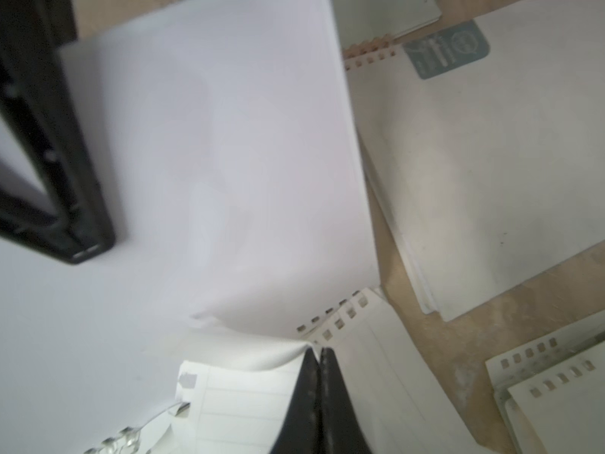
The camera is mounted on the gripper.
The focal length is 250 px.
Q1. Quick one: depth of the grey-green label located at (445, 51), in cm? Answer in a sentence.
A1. From where the picture was taken, the grey-green label located at (445, 51) is about 19.5 cm away.

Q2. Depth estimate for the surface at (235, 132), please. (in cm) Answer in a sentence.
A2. From the viewpoint of this photo, the surface at (235, 132) is 8.3 cm away.

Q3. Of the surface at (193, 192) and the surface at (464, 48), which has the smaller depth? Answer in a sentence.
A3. Between the surface at (193, 192) and the surface at (464, 48), the one that comes first in depth is the surface at (193, 192).

